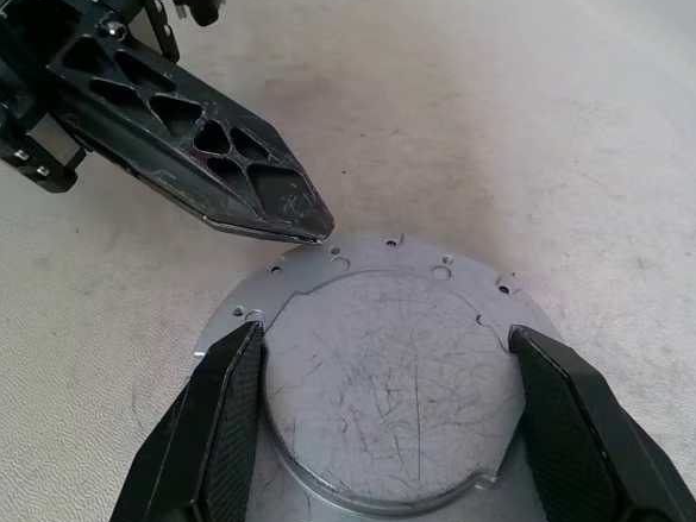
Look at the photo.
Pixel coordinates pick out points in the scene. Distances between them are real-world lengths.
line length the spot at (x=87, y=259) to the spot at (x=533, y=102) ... 9 in
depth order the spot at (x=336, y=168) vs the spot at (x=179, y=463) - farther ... the spot at (x=336, y=168)
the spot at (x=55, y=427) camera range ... 5 in
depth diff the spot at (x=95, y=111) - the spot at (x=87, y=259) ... -2 in
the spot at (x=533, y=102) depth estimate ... 10 in
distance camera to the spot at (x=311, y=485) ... 3 in
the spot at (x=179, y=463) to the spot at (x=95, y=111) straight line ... 3 in
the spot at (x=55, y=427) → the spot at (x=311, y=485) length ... 3 in
